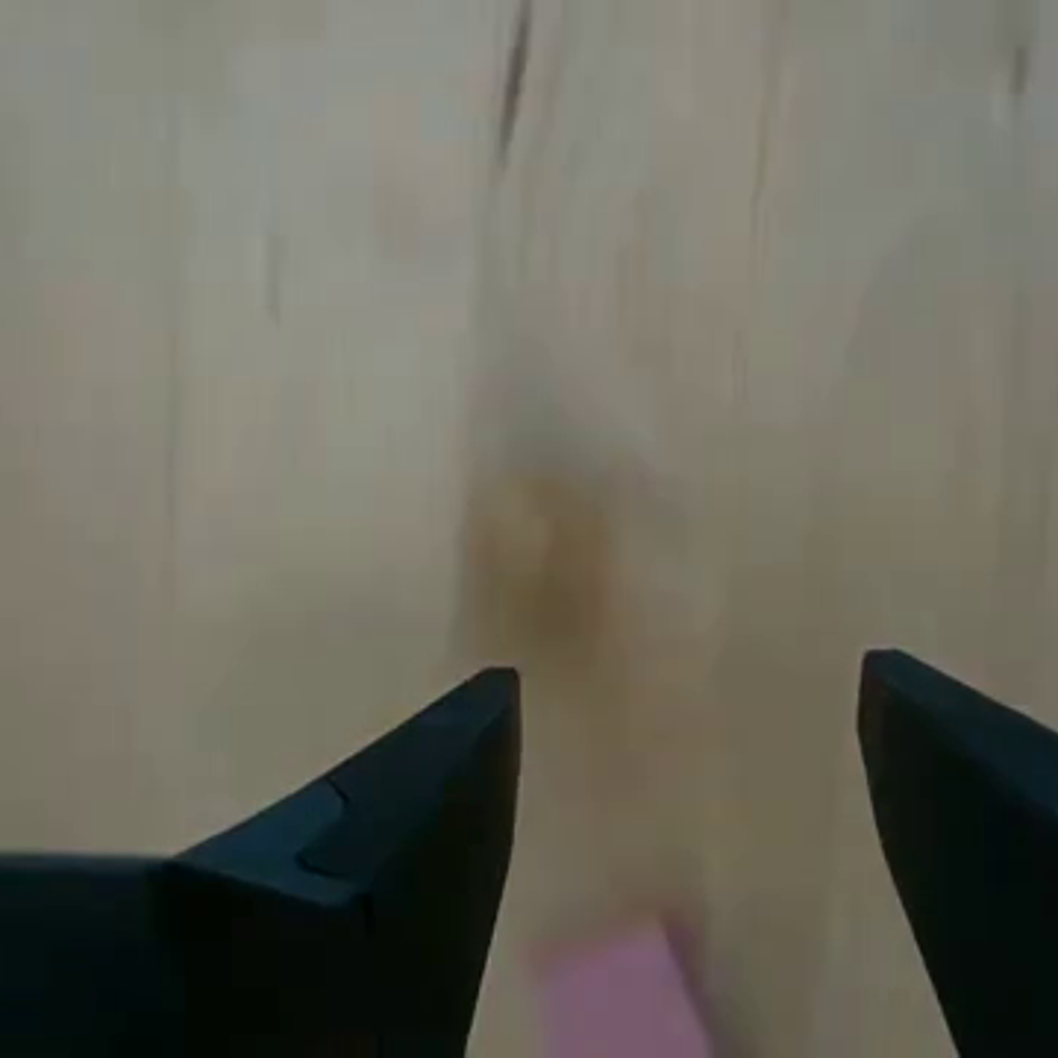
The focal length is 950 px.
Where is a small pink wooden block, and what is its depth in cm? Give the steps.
Pixel: (609, 985)
Opposite edges: (539, 991), (695, 991)
Size in the image = 695 - 539 = 156 px
Physical size ≈ 2.7 cm
Depth = focal length × physical size / size in the image = 950 × 2.7 / 156 = 16.4 cm
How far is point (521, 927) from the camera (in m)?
0.164
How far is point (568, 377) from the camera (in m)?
0.164
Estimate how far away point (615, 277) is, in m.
0.164
